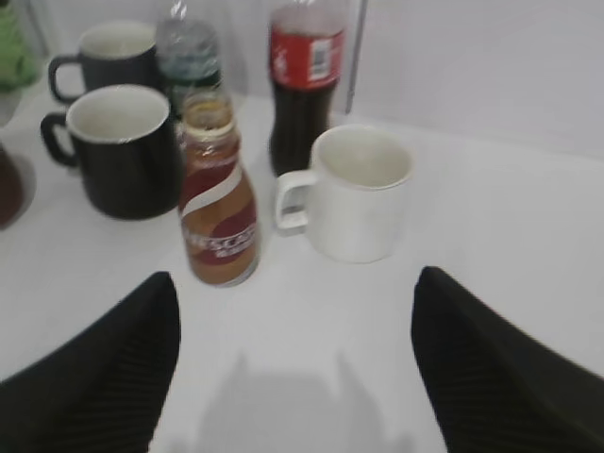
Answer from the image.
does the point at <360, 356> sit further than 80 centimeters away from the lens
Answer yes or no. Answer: no
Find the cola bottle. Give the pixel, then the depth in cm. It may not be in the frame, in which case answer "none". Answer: <303, 80>, 35.3 centimeters
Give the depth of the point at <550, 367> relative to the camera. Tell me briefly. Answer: Looks like 7.5 centimeters.
